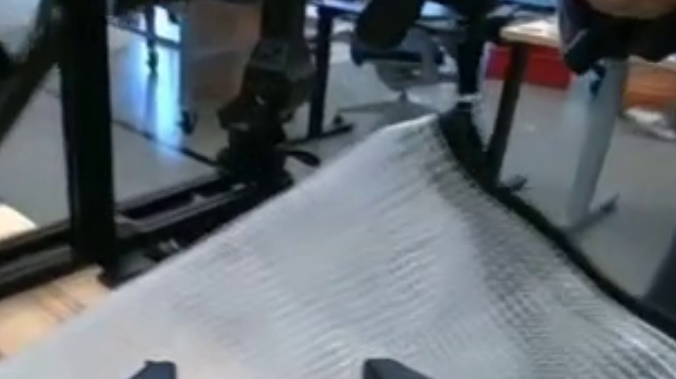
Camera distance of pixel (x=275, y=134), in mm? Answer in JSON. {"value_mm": 829}
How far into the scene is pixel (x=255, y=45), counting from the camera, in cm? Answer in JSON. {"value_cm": 81.3}
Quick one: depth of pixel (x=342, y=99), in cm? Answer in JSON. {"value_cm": 409.4}
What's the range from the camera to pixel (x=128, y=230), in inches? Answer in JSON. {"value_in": 27.3}
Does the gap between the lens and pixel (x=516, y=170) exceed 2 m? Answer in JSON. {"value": true}
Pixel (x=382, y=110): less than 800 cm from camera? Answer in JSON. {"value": true}
